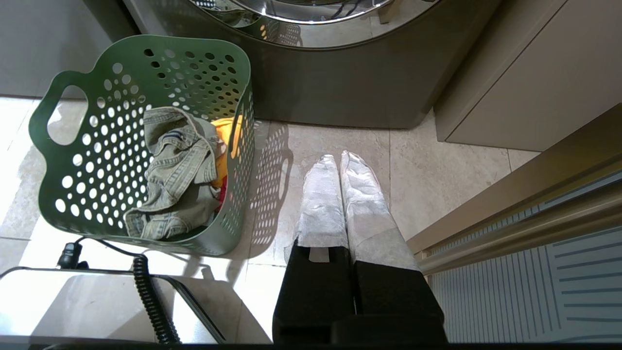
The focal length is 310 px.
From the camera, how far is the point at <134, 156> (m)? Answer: About 0.668 meters
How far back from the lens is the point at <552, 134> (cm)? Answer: About 78.4 centimeters
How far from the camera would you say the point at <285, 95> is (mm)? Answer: About 742 millimeters
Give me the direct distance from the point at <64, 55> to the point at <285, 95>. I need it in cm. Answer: About 51.0 centimeters
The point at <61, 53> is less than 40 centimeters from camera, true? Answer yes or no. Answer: No
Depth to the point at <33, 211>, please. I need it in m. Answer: About 0.745 meters
